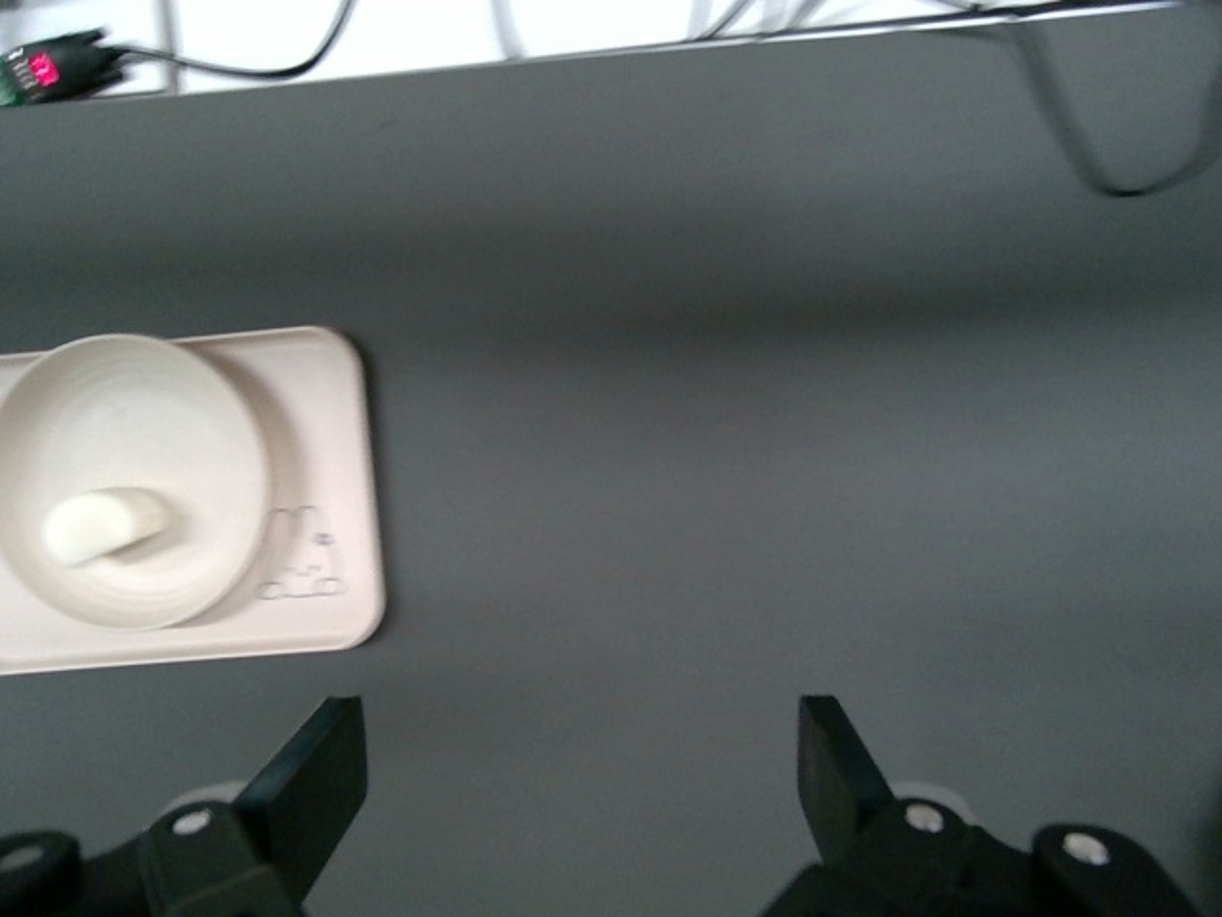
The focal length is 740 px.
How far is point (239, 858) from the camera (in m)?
0.100
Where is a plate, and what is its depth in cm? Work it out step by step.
Location: (117, 409)
Endpoints: (135, 337), (135, 627)
Size in pixels = 627 - 337 = 290 px
True size ~ 20.3 cm
Depth = focal length * true size / size in pixels = 740 * 20.3 / 290 = 51.8 cm
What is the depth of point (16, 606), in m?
0.519
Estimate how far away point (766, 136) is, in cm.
49.9
